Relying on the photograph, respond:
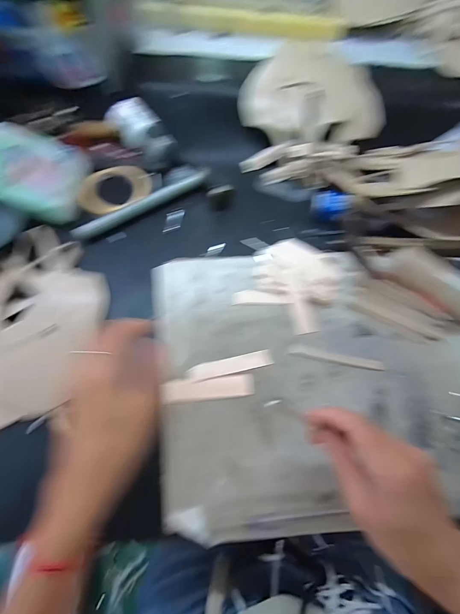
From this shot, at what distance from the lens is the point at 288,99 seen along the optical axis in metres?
0.469

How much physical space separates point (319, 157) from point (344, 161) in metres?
0.044

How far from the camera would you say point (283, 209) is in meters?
0.480

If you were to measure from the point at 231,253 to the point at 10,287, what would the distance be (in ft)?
0.952

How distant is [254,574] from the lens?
13.68 inches

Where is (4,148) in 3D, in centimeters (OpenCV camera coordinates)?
(-28.0, -19.6, 35.1)

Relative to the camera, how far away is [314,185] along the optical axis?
1.585 feet

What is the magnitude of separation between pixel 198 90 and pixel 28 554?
596 millimetres

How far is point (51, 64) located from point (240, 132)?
11.35 inches

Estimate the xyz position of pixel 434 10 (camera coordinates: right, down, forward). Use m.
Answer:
(0.394, -0.570, 0.546)

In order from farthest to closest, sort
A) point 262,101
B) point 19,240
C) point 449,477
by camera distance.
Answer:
point 262,101
point 19,240
point 449,477

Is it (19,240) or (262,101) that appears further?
(262,101)

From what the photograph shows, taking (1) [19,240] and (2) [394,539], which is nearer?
(2) [394,539]

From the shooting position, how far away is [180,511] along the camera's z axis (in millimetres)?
263

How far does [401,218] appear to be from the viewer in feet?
1.440

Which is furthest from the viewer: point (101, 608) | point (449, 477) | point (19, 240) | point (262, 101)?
point (101, 608)

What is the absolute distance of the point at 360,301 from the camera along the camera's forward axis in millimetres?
367

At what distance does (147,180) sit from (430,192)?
0.435 metres

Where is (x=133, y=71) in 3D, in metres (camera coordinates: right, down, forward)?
(-0.179, -0.434, 0.523)

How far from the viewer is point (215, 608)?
29.6 centimetres

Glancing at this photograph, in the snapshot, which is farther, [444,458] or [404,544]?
[444,458]

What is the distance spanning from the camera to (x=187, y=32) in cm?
52.8

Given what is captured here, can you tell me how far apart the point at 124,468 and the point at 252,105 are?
1.770 ft
